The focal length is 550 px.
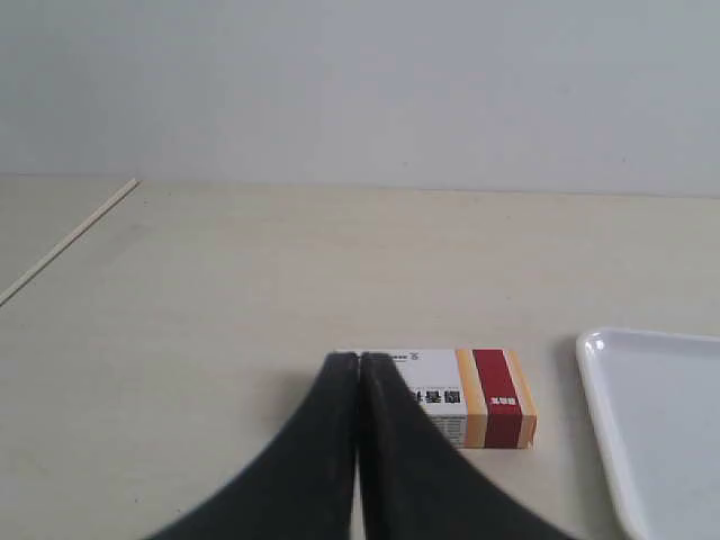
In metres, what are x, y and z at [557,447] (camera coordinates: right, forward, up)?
(0.124, 0.347, -0.125)

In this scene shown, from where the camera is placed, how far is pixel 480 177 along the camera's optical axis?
673 millimetres

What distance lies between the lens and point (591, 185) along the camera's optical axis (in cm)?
66.1

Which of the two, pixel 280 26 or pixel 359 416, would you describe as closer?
pixel 359 416

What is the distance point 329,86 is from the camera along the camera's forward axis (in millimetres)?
634

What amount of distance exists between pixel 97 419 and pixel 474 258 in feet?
1.153

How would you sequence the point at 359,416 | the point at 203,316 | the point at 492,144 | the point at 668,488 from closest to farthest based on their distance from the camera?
1. the point at 359,416
2. the point at 668,488
3. the point at 203,316
4. the point at 492,144

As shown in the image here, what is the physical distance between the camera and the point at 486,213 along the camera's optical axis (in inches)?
24.82

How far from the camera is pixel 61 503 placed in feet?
1.050

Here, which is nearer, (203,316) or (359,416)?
(359,416)

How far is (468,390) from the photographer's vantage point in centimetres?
34.7

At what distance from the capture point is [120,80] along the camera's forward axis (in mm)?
665

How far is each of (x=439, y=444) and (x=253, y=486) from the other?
0.028 metres

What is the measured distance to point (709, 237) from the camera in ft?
1.875

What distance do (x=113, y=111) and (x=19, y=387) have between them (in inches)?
15.61

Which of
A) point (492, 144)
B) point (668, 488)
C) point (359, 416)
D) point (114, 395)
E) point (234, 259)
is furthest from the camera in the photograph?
point (492, 144)

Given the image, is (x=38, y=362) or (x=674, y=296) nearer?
(x=38, y=362)

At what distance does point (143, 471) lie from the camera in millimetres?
338

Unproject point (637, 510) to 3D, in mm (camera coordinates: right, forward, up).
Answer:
(152, 304, -144)

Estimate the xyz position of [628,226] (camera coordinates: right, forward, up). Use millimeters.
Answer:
(289, 596, 20)

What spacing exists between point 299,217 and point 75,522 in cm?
38.3

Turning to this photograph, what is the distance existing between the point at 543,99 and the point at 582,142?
7.0 cm

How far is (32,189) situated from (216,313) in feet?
1.331
